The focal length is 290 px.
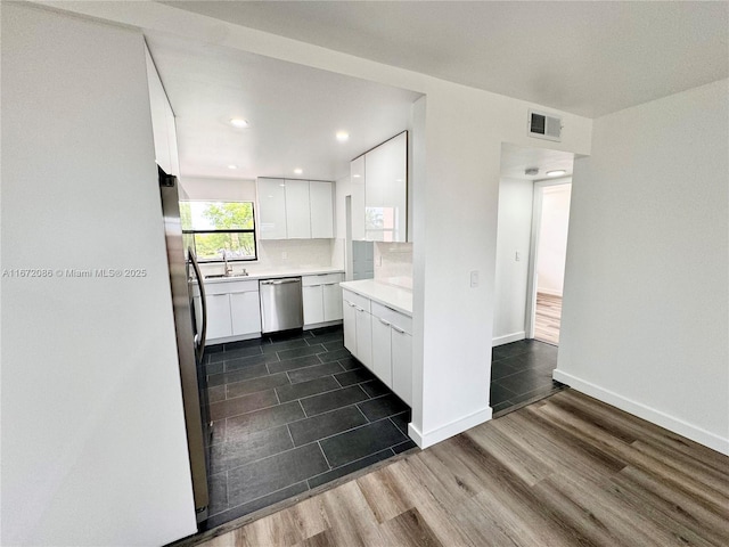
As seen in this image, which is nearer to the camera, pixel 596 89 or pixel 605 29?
pixel 605 29

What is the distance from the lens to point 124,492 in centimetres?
129

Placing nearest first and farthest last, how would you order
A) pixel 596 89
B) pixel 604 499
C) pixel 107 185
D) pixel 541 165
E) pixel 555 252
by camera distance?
1. pixel 107 185
2. pixel 604 499
3. pixel 596 89
4. pixel 541 165
5. pixel 555 252

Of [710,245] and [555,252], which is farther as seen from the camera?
[555,252]

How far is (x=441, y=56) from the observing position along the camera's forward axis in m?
1.55

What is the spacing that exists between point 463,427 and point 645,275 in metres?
1.90

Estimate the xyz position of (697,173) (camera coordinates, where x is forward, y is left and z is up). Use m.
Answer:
(2.00, -2.33, 0.70)

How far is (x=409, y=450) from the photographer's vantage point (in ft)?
6.68

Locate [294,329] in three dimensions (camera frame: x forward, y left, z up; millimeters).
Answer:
(4477, 1098, -883)

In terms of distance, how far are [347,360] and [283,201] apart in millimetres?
2616

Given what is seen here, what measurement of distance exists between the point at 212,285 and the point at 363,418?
2711 millimetres

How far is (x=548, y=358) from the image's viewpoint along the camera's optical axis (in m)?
3.46

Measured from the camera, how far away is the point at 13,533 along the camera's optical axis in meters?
1.11

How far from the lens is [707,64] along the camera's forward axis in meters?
1.67

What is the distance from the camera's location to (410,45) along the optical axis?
1460 mm

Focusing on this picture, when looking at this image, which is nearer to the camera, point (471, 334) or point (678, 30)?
point (678, 30)

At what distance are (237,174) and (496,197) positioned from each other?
3574mm

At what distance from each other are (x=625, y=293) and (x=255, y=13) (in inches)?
126

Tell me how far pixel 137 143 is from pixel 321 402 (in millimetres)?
2291

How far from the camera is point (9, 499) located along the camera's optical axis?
3.60 ft

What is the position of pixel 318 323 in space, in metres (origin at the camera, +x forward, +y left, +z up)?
(4.56, 0.74, -0.79)

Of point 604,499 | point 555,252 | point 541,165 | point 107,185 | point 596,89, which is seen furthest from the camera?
point 555,252

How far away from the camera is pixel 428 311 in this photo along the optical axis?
1957 millimetres
